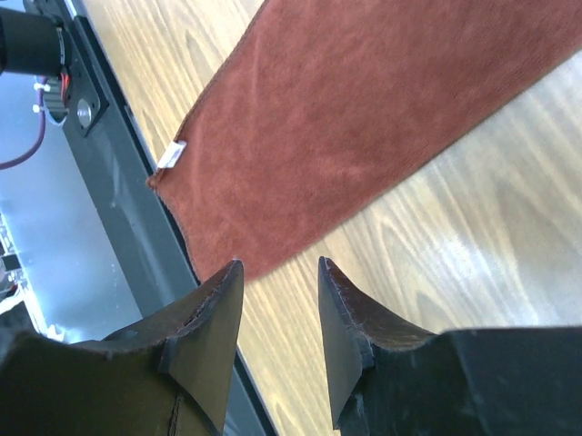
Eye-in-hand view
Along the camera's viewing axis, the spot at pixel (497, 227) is eighteen centimetres out.
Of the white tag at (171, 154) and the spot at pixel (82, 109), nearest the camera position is the white tag at (171, 154).
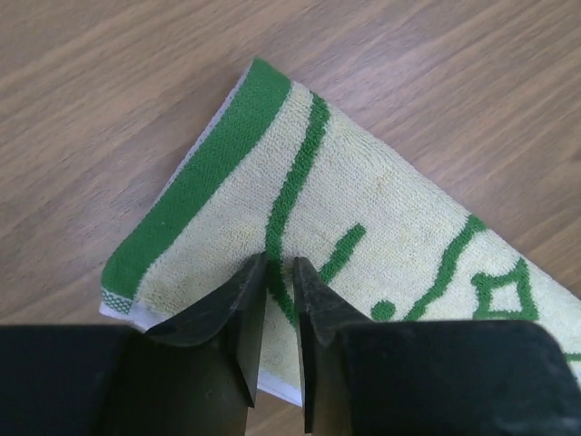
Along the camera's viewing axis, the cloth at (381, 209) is sixteen centimetres out.
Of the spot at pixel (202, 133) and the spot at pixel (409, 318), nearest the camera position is the spot at pixel (202, 133).
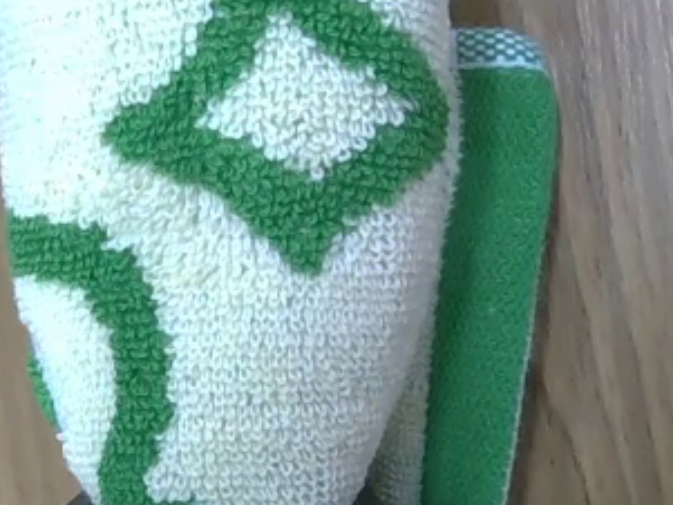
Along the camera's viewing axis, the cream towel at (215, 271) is ten centimetres out.
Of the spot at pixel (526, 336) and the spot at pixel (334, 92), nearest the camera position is the spot at pixel (334, 92).
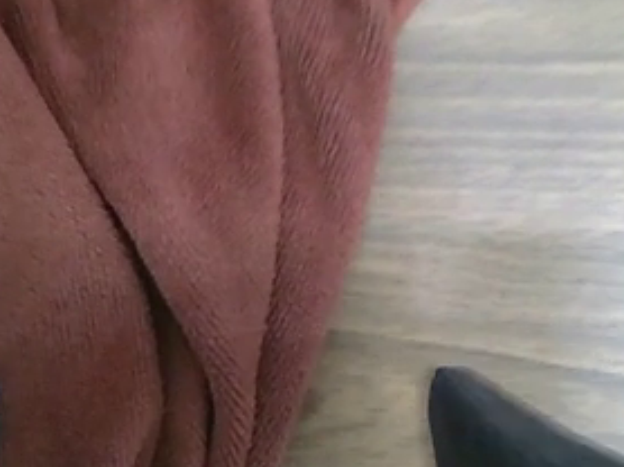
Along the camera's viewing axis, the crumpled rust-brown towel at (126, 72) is fifteen centimetres out.
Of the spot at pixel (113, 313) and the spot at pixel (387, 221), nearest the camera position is the spot at pixel (113, 313).
